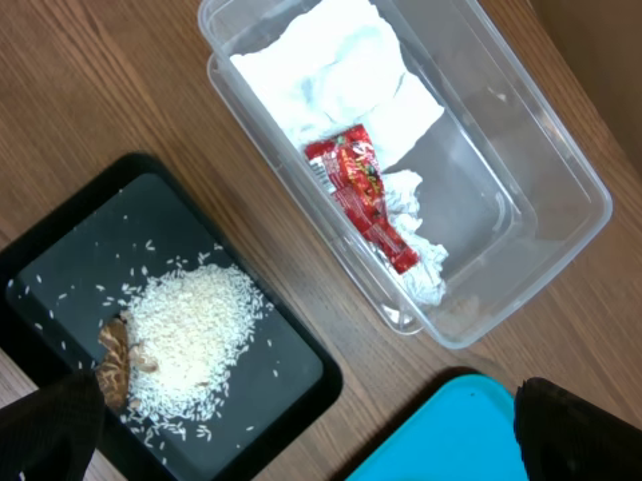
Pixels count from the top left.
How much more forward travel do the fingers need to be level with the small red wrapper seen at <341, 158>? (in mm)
Approx. 302 mm.

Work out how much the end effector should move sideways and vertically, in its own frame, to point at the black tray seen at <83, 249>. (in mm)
Move 198 mm to the left and 98 mm down.

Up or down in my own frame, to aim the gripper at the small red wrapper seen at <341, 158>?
You'd move down.

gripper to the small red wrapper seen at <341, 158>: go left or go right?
That's right.

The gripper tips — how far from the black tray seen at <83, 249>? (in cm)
Estimated at 34.3 cm.

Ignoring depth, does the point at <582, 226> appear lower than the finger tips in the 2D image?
No.

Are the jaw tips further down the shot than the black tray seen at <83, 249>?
Yes.

